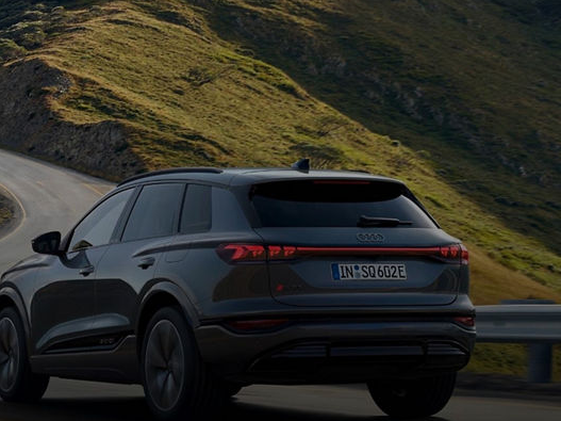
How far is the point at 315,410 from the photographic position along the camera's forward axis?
955 centimetres

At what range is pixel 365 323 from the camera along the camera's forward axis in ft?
25.4

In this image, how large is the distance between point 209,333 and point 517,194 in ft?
163

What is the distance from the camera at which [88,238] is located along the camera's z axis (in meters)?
9.76

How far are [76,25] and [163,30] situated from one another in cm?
527

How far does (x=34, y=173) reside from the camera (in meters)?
54.7

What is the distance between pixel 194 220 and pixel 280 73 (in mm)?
63385

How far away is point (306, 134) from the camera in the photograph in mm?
61385

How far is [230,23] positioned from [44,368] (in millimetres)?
69791

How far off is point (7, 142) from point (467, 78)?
2690 centimetres

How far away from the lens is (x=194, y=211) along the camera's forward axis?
27.7 feet

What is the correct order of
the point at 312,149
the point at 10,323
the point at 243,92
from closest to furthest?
the point at 10,323 < the point at 312,149 < the point at 243,92

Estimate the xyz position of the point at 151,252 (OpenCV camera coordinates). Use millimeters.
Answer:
(-883, 284, 8550)

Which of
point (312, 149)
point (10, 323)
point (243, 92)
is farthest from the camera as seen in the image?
point (243, 92)

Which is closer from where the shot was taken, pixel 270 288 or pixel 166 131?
pixel 270 288

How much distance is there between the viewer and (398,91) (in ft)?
232

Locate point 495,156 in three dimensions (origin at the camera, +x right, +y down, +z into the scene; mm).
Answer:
(10605, -2676, 62213)

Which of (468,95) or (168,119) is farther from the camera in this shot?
(468,95)

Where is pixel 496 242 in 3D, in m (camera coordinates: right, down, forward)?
(7.94, 1.18, 46.31)

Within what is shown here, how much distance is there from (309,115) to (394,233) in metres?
57.1

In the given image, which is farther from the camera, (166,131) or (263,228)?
(166,131)

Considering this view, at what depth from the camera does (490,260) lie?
1558 inches

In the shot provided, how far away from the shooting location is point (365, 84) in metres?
71.9
